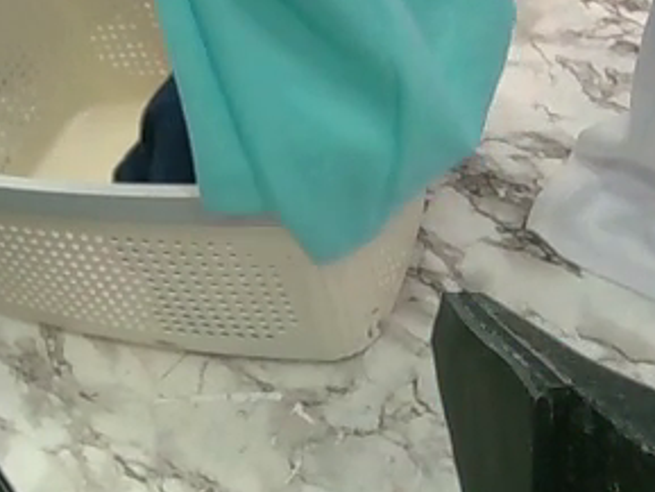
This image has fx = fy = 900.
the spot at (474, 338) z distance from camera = 12.9 centimeters.
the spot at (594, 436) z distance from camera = 9.0 centimeters.
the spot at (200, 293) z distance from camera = 54.7 centimeters.
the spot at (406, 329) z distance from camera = 61.7 centimeters.
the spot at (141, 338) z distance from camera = 62.2 centimeters.
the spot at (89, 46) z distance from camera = 74.6 centimeters.
